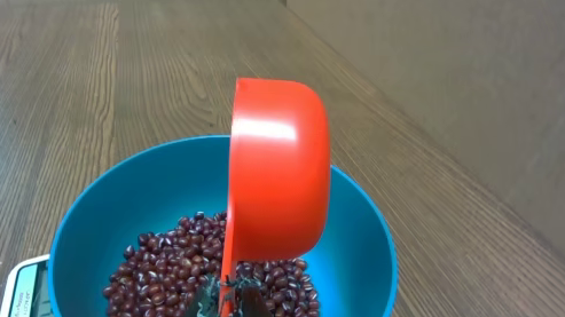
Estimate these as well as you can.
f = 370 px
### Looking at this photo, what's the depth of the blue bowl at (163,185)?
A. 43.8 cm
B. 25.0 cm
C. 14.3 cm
B

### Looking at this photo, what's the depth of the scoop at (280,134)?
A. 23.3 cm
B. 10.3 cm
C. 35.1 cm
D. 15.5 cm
B

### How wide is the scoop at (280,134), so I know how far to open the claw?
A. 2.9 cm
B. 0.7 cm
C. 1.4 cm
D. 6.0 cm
A

